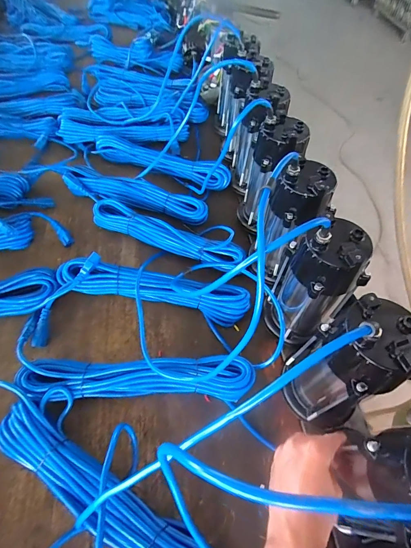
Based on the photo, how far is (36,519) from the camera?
406mm

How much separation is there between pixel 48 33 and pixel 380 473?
5.777ft

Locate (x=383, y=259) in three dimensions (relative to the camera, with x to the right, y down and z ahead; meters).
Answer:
(1.078, -0.091, 1.872)

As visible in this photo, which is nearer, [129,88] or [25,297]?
[25,297]

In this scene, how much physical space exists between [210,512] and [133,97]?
103.4 cm

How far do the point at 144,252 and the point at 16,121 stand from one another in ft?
1.956

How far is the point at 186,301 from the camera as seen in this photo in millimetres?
568

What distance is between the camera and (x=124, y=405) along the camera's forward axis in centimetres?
49.3

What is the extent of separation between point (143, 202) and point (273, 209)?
0.336m

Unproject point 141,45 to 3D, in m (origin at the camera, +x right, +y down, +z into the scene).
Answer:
(-0.227, -0.807, 1.089)

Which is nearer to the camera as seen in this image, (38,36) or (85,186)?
(85,186)

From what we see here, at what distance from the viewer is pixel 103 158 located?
828 mm

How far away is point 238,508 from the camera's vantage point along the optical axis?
42.0 cm

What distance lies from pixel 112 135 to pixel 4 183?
29.9 centimetres

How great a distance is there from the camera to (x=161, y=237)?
0.634m

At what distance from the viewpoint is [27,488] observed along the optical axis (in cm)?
42.4

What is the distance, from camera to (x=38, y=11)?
55.06 inches

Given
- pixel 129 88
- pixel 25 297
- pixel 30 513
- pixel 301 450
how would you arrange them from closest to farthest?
pixel 301 450, pixel 30 513, pixel 25 297, pixel 129 88

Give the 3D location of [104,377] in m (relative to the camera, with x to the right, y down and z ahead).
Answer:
(-0.152, 0.156, 0.466)

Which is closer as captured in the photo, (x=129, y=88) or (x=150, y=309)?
(x=150, y=309)

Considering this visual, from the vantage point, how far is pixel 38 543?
1.259 ft

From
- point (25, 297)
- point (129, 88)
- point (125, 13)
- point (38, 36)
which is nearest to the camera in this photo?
point (25, 297)

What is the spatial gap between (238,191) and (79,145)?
45.9 cm
